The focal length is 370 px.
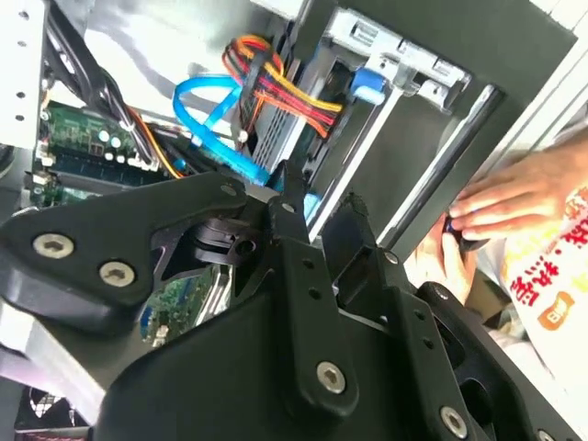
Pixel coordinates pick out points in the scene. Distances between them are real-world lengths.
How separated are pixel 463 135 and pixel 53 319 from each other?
0.202 m

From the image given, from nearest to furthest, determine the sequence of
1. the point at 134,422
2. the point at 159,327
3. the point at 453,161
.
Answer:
the point at 134,422
the point at 453,161
the point at 159,327

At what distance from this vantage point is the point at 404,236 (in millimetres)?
231

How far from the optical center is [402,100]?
0.880ft

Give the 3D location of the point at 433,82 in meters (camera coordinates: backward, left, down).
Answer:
(-0.185, -0.072, -0.070)

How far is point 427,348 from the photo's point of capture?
8.1cm

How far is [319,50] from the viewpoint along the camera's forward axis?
19.3 centimetres

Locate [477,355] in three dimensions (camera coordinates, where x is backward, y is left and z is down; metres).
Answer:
(-0.096, -0.049, 0.036)

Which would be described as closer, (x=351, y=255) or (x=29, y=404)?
(x=351, y=255)

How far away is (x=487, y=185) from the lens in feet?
1.424

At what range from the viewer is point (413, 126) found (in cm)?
24.4

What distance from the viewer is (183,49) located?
29.1 centimetres

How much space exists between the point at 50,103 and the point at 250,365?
0.303 m

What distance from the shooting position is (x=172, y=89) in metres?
0.309

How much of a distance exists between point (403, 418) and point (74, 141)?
0.320 meters

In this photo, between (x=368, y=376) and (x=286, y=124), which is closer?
(x=368, y=376)

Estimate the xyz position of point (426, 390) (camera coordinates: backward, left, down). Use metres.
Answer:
(-0.069, -0.026, 0.033)

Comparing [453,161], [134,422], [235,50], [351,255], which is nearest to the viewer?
[134,422]

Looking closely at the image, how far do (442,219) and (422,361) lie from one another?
413 millimetres

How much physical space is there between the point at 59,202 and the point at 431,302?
0.334 meters

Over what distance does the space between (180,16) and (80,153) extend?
138 millimetres

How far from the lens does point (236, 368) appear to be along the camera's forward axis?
64 mm
